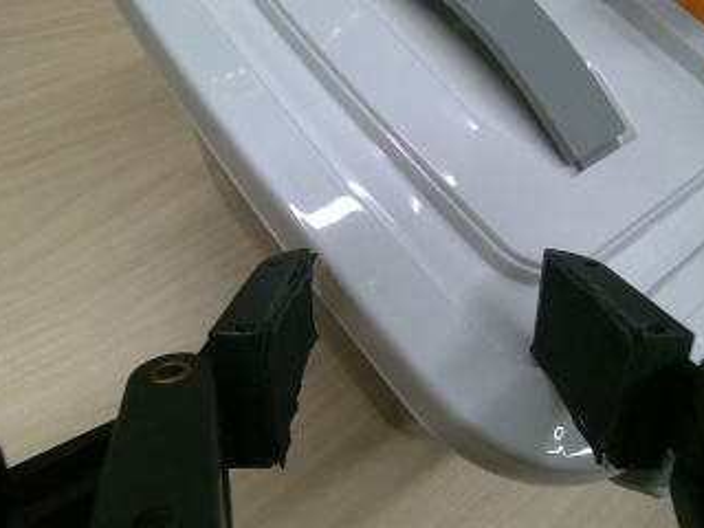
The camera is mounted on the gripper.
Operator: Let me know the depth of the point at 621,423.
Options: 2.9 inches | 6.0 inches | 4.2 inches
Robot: 2.9 inches
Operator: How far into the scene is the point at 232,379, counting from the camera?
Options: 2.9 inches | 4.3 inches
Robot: 2.9 inches
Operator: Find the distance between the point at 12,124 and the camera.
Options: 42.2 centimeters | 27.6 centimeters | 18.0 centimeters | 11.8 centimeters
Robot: 27.6 centimeters
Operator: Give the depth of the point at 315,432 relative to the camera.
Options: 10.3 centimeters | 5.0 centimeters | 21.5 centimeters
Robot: 21.5 centimeters
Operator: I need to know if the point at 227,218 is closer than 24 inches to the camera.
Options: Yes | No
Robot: Yes
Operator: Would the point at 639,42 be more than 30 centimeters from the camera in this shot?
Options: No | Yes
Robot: No
